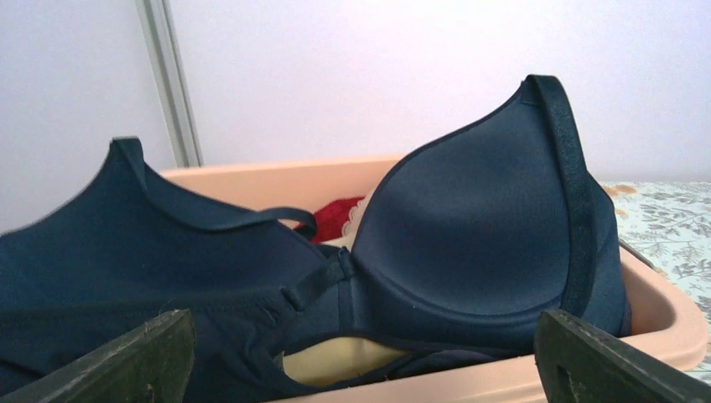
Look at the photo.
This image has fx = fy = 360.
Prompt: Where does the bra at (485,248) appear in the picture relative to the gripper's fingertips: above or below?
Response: above

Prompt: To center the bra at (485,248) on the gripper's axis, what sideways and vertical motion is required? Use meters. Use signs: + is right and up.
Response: (0.061, -0.027)

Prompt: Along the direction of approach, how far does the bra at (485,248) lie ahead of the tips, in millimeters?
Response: 84

